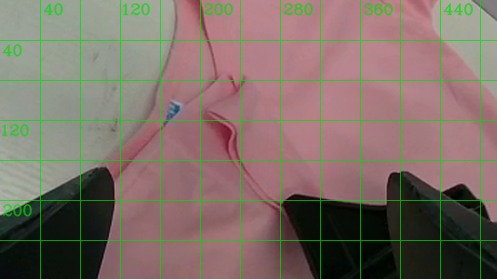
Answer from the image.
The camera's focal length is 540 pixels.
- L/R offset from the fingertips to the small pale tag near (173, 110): Left by 58 mm
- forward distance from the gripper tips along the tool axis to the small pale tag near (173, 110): 139 mm
